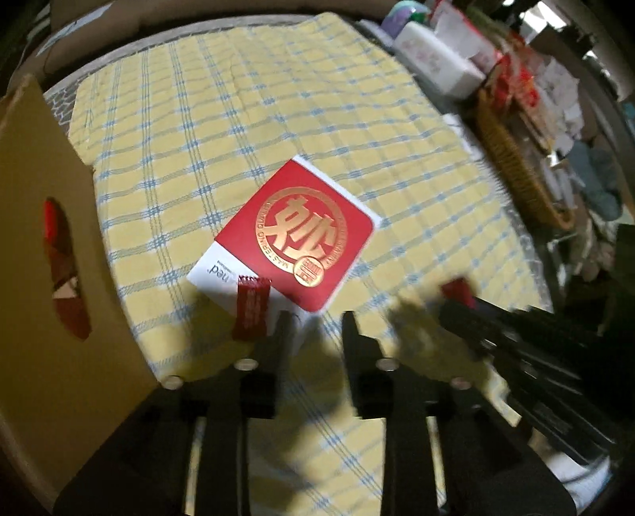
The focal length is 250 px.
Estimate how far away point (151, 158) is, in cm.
17.8
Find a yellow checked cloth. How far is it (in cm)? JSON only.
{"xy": [278, 119], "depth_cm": 22.4}
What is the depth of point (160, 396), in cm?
5.8
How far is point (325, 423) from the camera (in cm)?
16.1
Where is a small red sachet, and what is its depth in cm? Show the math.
Position in the image: (251, 308)
Endpoints: (248, 341), (254, 277)
Size in pixels = √((254 − 248)² + (341 − 277)²) = 64 px
True size ≈ 4.7 cm
Distance from the camera = focal length × true size / size in pixels = 250 × 4.7 / 64 = 18.4 cm
